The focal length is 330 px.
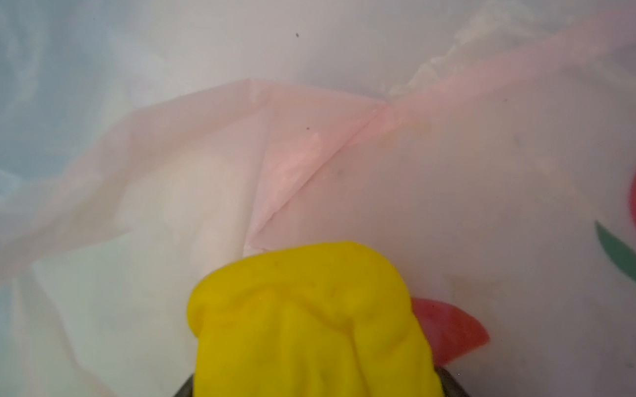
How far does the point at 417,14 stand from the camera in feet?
0.426

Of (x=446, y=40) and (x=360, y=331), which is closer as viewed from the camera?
(x=360, y=331)

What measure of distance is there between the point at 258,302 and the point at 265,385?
1.7 cm

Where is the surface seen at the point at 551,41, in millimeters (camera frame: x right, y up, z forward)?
(70, 45, 101)

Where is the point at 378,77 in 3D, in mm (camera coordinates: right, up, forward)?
(25, 46, 134)

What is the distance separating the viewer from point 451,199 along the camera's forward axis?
10.9 cm

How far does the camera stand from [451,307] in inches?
4.08

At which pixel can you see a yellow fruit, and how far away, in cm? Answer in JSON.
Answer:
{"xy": [319, 349], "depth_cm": 7.7}

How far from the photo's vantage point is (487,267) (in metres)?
0.100

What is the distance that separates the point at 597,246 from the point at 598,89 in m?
0.040

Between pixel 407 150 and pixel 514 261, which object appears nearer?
pixel 514 261

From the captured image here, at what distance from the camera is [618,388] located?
0.261 feet

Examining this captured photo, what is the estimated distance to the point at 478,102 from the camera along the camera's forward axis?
110 millimetres

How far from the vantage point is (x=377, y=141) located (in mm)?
129

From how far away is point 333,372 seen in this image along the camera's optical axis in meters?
0.075

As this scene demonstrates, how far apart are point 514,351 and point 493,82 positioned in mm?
76

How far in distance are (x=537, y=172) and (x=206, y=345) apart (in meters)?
0.100

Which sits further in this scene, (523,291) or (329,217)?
(329,217)
